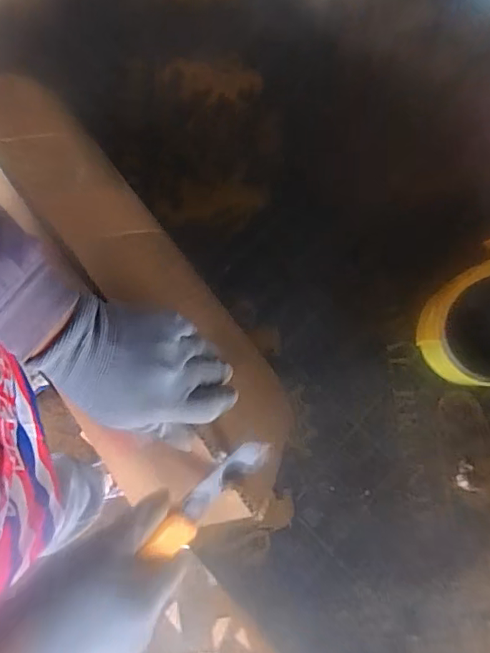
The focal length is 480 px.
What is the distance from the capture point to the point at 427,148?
2.049 ft

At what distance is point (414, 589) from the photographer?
0.56 m

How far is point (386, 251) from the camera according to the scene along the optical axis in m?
0.57

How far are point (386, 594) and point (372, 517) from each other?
6.3 cm

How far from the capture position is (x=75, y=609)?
35.6 centimetres

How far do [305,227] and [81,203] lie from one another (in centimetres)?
27.1

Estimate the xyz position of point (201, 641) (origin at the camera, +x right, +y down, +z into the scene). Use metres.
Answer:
(-0.116, 0.627, 1.225)

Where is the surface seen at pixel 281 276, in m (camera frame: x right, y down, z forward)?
(0.039, -0.078, 0.597)

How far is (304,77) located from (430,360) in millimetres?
395

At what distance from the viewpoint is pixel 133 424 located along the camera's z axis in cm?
35.6

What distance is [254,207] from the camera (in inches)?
22.92

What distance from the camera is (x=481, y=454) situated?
1.893 feet

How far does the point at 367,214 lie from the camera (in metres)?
0.57

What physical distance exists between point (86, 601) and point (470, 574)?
0.38m

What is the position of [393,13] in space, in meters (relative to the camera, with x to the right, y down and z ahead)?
(0.216, -0.472, 0.636)

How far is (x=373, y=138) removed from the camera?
2.065ft
